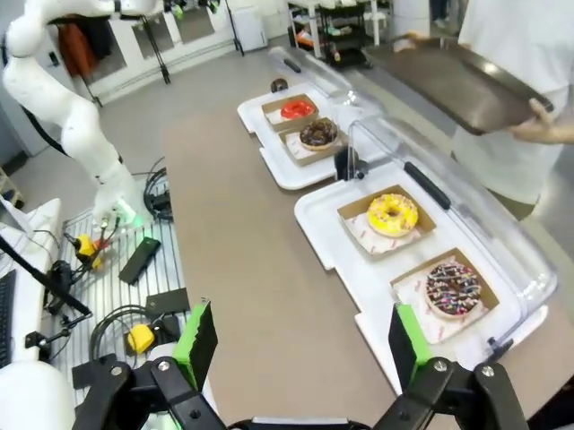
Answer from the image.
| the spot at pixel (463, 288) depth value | 17.7 inches |
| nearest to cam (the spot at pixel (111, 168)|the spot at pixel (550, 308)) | the spot at pixel (550, 308) |
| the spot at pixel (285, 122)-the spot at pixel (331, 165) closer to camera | the spot at pixel (331, 165) |
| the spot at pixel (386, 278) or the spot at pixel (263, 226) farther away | the spot at pixel (263, 226) |
